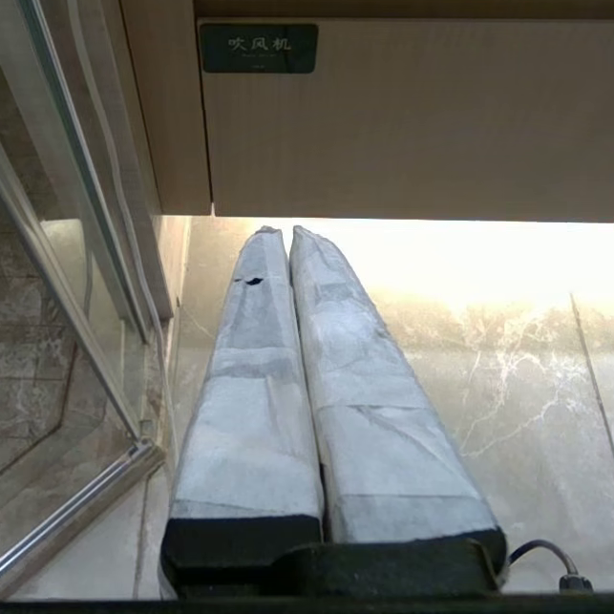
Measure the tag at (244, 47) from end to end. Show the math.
Physical span ≈ 9.6 cm
Opposite edges: (198, 47), (316, 48)
Span in the image = √((316 - 198)² + (48 - 47)²) = 118 px
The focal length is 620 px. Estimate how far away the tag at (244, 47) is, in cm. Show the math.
Depth = focal length · physical span / span in the image = 620 · 9.6 / 118 = 50.4 cm
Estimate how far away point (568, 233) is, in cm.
96.3
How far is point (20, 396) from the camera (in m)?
0.758
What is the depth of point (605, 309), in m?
0.882
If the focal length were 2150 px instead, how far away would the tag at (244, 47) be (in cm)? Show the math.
Depth = focal length · physical span / span in the image = 2150 · 9.6 / 118 = 174.9 cm
